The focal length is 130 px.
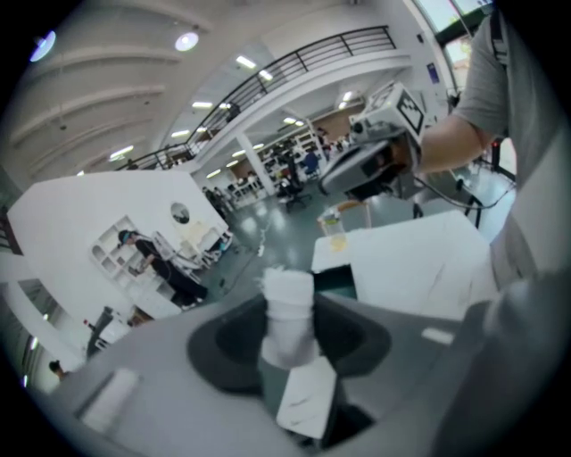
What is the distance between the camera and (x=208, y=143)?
377.8 centimetres

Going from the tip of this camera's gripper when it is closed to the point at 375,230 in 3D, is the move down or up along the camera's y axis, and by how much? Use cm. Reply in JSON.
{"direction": "up", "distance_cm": 4.9}

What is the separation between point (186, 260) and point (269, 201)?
10.394 ft

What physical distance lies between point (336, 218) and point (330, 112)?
9221 mm

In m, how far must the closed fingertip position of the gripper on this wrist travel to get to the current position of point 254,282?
1.78

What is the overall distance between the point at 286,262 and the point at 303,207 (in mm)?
1485

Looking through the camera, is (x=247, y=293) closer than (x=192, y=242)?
Yes

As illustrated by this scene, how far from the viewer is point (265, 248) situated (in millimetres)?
2256

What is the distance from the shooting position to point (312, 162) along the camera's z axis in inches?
137.42

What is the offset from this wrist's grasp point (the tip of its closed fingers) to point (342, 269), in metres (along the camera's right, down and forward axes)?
(0.161, 0.066, 0.270)

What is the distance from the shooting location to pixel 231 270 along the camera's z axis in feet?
7.06

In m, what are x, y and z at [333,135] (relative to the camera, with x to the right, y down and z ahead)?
(2.948, -5.927, 7.170)

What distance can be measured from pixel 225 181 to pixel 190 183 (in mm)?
4593

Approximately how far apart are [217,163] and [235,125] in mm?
3336

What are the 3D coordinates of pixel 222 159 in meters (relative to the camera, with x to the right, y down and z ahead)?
(-3.146, -3.490, 5.866)

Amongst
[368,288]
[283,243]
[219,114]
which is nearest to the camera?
[368,288]

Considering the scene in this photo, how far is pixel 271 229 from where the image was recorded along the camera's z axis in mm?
2699

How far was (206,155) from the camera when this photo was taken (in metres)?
4.14

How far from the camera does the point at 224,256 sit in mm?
2690

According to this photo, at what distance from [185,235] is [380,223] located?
3619 mm

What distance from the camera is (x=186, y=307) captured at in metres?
1.78

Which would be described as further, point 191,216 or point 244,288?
point 191,216

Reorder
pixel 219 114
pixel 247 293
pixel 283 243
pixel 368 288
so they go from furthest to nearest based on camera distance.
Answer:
pixel 219 114 > pixel 283 243 > pixel 247 293 > pixel 368 288

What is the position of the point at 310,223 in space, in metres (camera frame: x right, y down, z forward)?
(0.404, -0.102, 2.250)

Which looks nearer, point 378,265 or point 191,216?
point 378,265

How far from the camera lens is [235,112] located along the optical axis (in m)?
3.56

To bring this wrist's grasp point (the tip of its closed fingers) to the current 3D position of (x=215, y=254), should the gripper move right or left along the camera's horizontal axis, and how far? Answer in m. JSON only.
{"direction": "left", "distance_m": 1.503}
